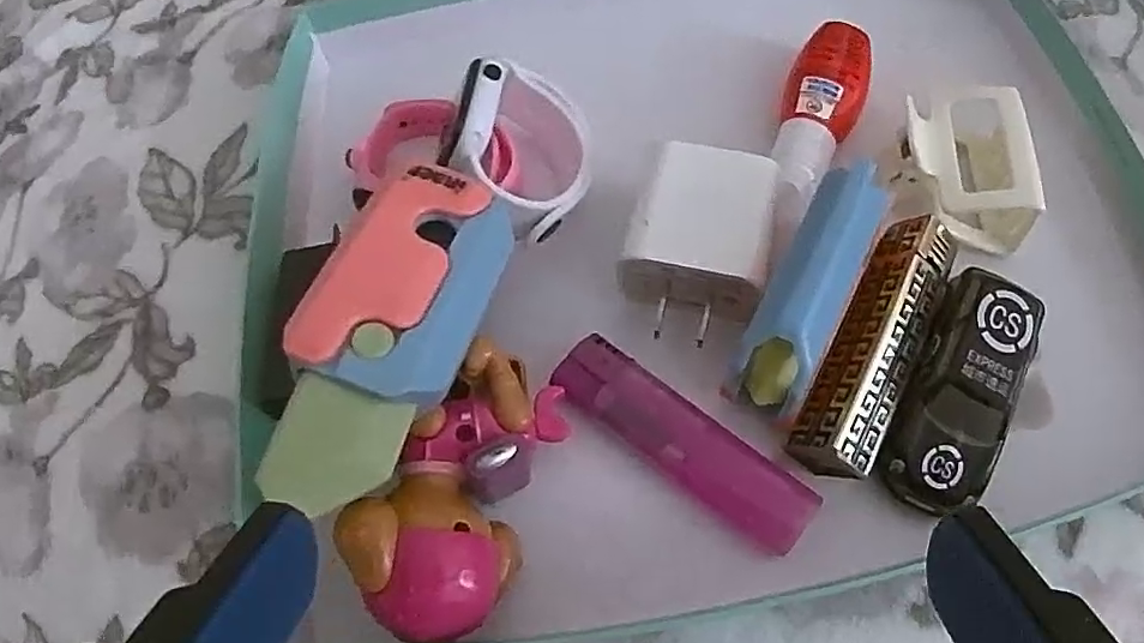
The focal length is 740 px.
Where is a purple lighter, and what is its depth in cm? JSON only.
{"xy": [681, 462], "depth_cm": 19.1}
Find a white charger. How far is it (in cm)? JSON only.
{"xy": [699, 234], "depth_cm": 20.1}
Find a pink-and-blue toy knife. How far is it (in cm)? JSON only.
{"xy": [393, 288], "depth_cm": 17.6}
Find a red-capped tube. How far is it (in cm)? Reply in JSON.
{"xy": [825, 84], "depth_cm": 23.4}
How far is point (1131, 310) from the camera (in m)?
0.210
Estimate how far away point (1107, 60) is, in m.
0.269
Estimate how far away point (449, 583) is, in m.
0.156
